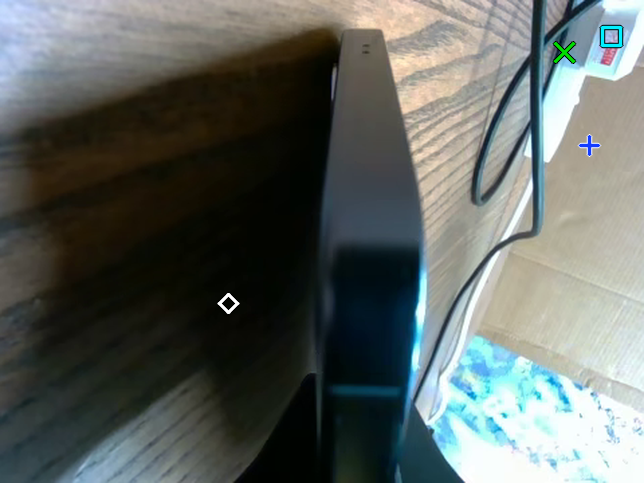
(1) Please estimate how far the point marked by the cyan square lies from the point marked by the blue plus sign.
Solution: roughly 52.4 cm
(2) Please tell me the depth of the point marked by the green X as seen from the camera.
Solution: roughly 34.6 cm
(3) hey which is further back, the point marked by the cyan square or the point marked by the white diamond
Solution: the point marked by the cyan square
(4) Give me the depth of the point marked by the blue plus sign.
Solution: roughly 76.0 cm
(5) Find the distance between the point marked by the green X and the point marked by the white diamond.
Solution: roughly 37.4 cm
